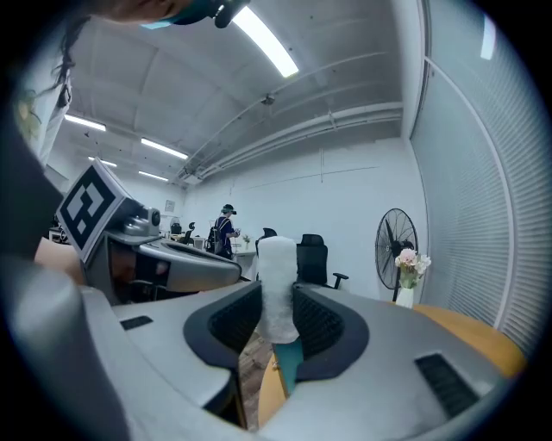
Input: is there a cylinder here
Answer in JSON.
Output: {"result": true}
Input: Is the point at column 272, row 114 farther from the camera than the point at column 263, row 274? Answer in JSON.
Output: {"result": true}
